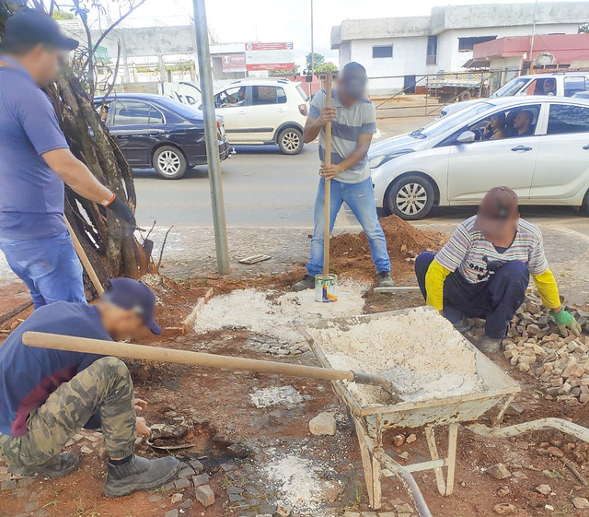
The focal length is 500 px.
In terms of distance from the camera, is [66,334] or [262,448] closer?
[66,334]

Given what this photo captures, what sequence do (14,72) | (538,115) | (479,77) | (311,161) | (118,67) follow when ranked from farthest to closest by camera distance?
(479,77) → (311,161) → (538,115) → (118,67) → (14,72)

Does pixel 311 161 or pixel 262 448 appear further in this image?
pixel 311 161

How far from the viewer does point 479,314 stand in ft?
12.7

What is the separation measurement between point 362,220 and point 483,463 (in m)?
2.73

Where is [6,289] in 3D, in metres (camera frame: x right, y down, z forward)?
(-3.06, 0.33, 5.34)

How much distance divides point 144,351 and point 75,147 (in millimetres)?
2718

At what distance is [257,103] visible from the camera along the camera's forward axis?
1329 centimetres

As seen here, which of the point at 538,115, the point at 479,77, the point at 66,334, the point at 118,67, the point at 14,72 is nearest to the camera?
the point at 66,334

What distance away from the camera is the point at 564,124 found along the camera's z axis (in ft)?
23.6

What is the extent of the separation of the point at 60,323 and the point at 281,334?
2339 millimetres

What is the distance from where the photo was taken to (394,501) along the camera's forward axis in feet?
8.23

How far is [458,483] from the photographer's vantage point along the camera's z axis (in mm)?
2637

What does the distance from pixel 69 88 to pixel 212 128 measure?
4.66 feet

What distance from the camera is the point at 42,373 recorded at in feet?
7.41

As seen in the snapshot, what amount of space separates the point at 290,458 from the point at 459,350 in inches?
44.3

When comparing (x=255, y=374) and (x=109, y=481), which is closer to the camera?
(x=109, y=481)

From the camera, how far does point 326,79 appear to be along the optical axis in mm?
4527

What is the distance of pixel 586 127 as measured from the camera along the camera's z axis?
7.22 meters

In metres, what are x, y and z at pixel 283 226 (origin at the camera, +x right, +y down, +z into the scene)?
(-0.16, -0.48, 7.46)

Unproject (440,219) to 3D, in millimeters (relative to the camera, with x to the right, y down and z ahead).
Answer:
(2252, -597, 7746)

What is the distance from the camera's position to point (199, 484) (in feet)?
8.50

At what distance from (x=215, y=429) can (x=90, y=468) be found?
2.35 ft
